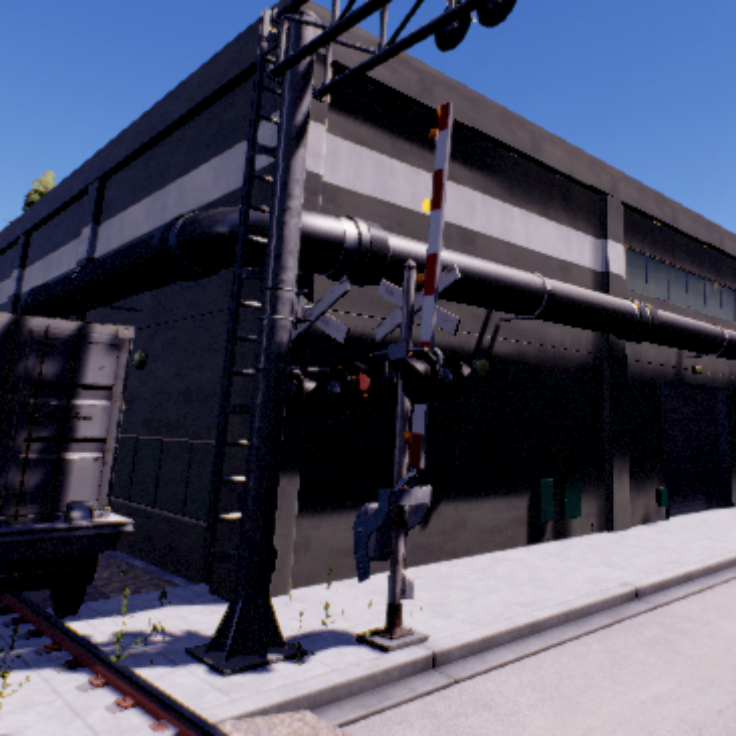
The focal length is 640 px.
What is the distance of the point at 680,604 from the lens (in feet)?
38.0

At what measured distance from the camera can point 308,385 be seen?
9.95m

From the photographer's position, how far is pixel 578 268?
17751mm

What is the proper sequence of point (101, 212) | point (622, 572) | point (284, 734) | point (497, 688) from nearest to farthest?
point (284, 734), point (497, 688), point (622, 572), point (101, 212)

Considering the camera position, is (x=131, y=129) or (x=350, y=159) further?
(x=131, y=129)

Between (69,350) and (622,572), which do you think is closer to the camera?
(69,350)

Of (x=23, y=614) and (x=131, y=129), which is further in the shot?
(x=131, y=129)

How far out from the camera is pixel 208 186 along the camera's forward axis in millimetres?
14687

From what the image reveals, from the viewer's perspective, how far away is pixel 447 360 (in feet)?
29.8

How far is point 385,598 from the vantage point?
1139 cm

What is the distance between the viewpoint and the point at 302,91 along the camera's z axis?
30.5 ft

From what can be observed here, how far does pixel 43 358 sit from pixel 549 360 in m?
11.6

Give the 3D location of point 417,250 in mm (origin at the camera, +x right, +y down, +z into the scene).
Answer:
(968, -2282, 12126)

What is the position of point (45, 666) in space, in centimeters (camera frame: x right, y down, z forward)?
(-360, 335, 874)

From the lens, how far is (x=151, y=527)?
14774 millimetres

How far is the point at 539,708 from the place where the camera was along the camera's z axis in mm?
7610

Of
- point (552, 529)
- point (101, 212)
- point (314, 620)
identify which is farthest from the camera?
point (101, 212)

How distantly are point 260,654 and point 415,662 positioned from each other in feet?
6.14

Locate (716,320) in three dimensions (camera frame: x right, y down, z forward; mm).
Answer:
(13655, -1816, 23317)

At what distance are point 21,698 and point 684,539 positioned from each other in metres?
14.7

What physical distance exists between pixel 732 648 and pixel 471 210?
10.3 m

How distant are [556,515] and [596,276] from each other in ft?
23.0

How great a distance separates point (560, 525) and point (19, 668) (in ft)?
39.2
